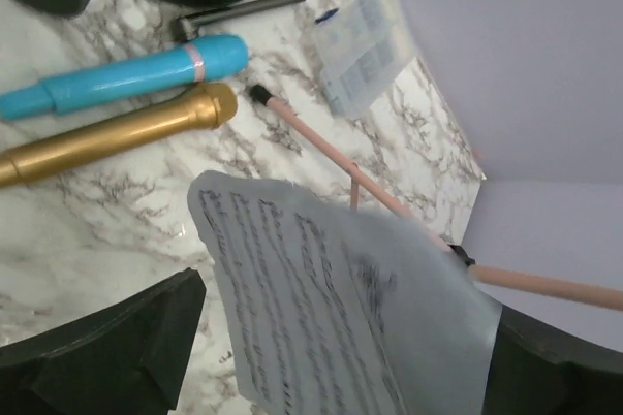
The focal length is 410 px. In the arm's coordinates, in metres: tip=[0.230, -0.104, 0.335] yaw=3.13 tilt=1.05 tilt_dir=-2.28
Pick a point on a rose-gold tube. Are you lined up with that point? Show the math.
Rose-gold tube: pixel (577, 292)
Where the gripper would land if lowered vertically: (59, 218)
Error right in the image: about 0.333 m
Error up in the image: about -0.074 m
Image right, in the arm's axes = (cos(yaw), sin(yaw)) = (cos(3.13), sin(3.13)) = (-1.000, 0.012)
Image up, in the arm's axes = (-sin(yaw), cos(yaw)) = (-0.012, -1.000)
Move = error right * image right + error up * image up = 0.333 * (-1.000, 0.012) + (-0.074) * (-0.012, -1.000) = (-0.332, 0.078) m
Target = tip + move = (0.230, -0.104) + (-0.332, 0.078) = (-0.102, -0.026) m
Distance to move = sqrt((-0.332)^2 + 0.078^2) = 0.341 m
Lined up (within 0.02 m)? 0.341 >= 0.02, so no
